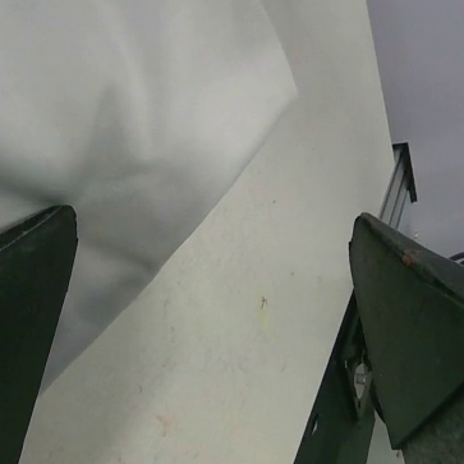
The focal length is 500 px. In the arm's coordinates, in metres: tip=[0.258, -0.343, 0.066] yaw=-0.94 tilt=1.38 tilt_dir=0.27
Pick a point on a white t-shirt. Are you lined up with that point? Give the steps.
White t-shirt: at (13, 42)
Where the gripper would land if lowered straight down: (104, 229)
Gap right in the picture ≈ -0.048 m
Gap up in the picture ≈ 0.045 m
Picture right, in the arm's axes = (cos(yaw), sin(yaw)) = (cos(-0.94), sin(-0.94)) = (0.590, -0.808)
Picture up, in the arm's axes = (-sin(yaw), cos(yaw)) = (0.808, 0.590)
Move = gap right × picture right + gap up × picture up = -0.048 × (0.590, -0.808) + 0.045 × (0.808, 0.590) = (0.008, 0.065) m
Target = tip + move = (0.258, -0.343) + (0.008, 0.065) = (0.266, -0.278) m
Length of the move = √(0.008² + 0.065²) = 0.065 m
Lined up (within 0.02 m)? 0.065 ≥ 0.02, so no
